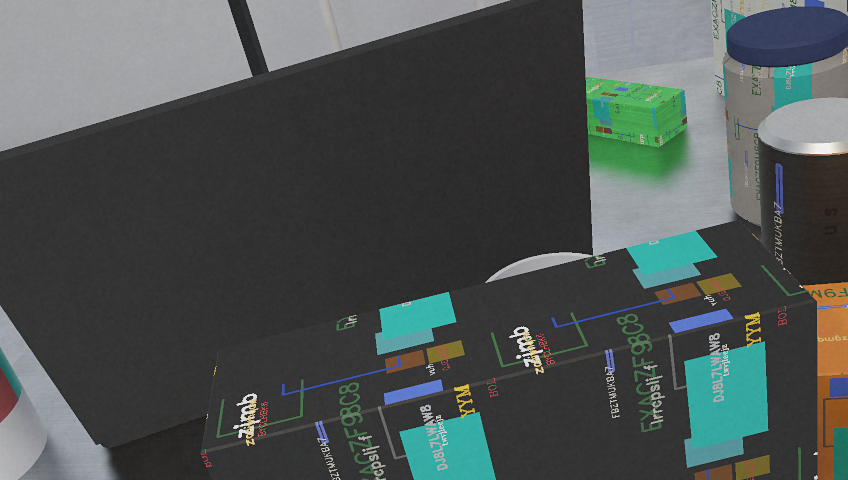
The distance between the lens and the surface at (819, 271) is 482 millimeters.
Relative to the camera, the laptop at (292, 205) sits at a depth of 488 millimeters.
Seen from the camera, the surface at (0, 143) lies at a depth of 3898 millimeters.
Comparing the surface at (93, 14) and the surface at (732, 86), the more distant object is the surface at (93, 14).
Of the surface at (441, 51) and the surface at (750, 99), the lower depth value goes to the surface at (441, 51).
The actual distance between the laptop at (292, 205) and the surface at (747, 162) is close to 312 millimeters.
The photo places the surface at (747, 162) at a depth of 593 millimeters.
